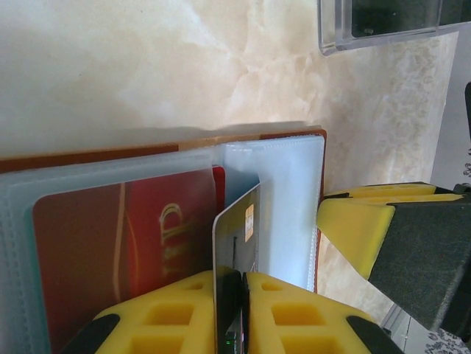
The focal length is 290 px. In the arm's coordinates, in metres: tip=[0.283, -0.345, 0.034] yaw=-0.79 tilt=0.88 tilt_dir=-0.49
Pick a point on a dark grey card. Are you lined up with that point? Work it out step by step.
Dark grey card: pixel (239, 228)
Where the gripper would land if lowered straight down: (233, 285)
Gap right in the picture ≈ 0.002 m
Gap up in the picture ≈ 0.019 m
Picture right, in the arm's axes = (cos(yaw), sin(yaw)) = (cos(-0.79), sin(-0.79)) = (0.704, -0.710)
Picture up, in the arm's axes = (-sin(yaw), cos(yaw)) = (0.710, 0.704)
Move = gap right × picture right + gap up × picture up = 0.002 × (0.704, -0.710) + 0.019 × (0.710, 0.704) = (0.015, 0.012) m
New position = tip + move = (0.283, -0.345) + (0.015, 0.012) = (0.298, -0.333) m
Length of the move = √(0.015² + 0.012²) = 0.019 m
Lined up (within 0.02 m)? 0.019 < 0.02, so yes
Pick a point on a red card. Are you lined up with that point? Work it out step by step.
Red card: pixel (125, 251)
Where the gripper would land if lowered straight down: (233, 285)
Gap right in the picture ≈ -0.031 m
Gap up in the picture ≈ 0.021 m
Picture right, in the arm's axes = (cos(yaw), sin(yaw)) = (cos(-0.79), sin(-0.79)) = (0.704, -0.710)
Picture up, in the arm's axes = (-sin(yaw), cos(yaw)) = (0.710, 0.704)
Move = gap right × picture right + gap up × picture up = -0.031 × (0.704, -0.710) + 0.021 × (0.710, 0.704) = (-0.007, 0.037) m
New position = tip + move = (0.283, -0.345) + (-0.007, 0.037) = (0.276, -0.308) m
Length of the move = √((-0.007)² + 0.037²) = 0.038 m
Lined up (within 0.02 m)? 0.038 ≥ 0.02, so no
